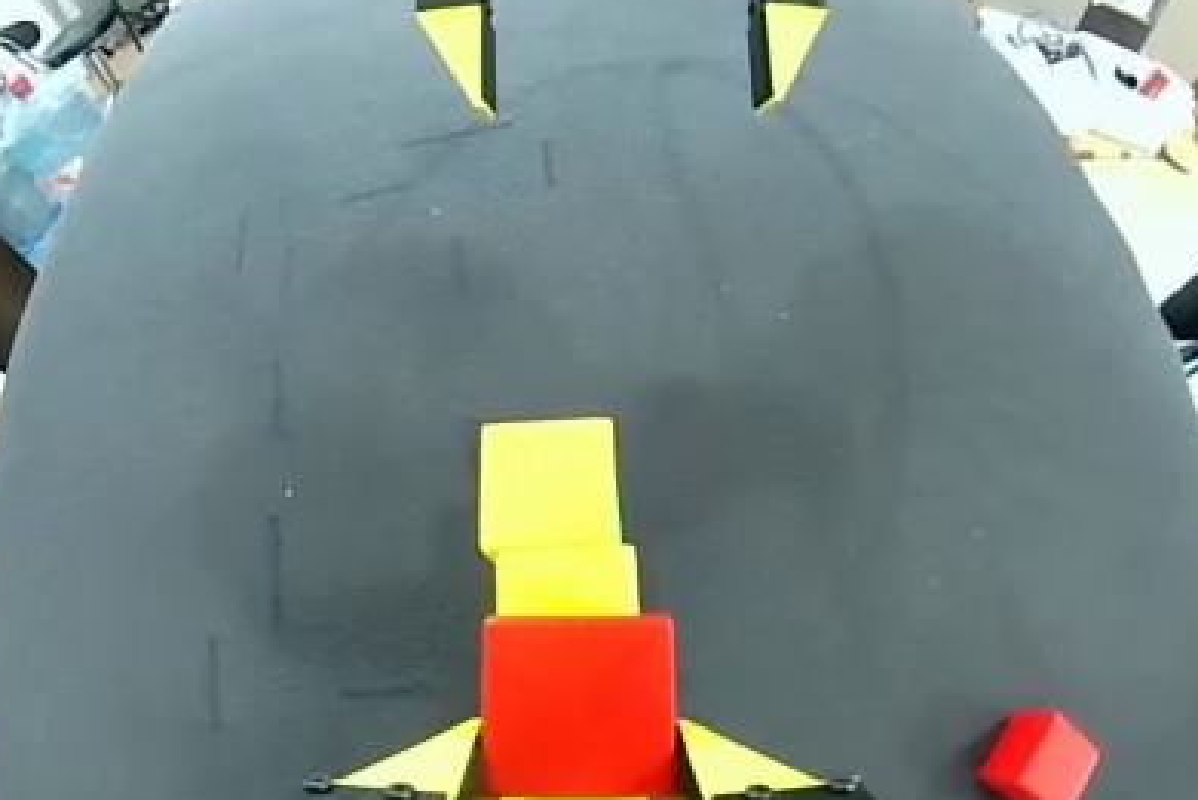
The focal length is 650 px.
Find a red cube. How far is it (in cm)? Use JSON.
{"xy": [580, 703], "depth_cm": 10.5}
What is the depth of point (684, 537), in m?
0.228
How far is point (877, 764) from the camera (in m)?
0.199
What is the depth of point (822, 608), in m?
0.217
